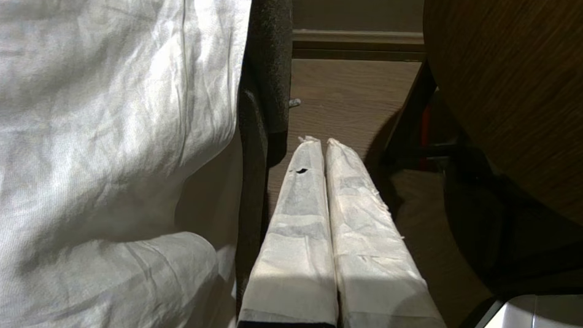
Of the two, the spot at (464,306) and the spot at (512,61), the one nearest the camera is the spot at (512,61).
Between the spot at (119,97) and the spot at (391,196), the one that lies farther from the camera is the spot at (391,196).
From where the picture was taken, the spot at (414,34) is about 763 millimetres away.
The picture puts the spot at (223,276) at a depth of 324 millimetres.
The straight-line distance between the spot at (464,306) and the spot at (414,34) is 505 millimetres.
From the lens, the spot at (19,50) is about 133 millimetres away.
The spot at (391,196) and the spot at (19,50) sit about 676 millimetres from each other.
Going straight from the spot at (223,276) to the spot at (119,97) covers 200 millimetres.
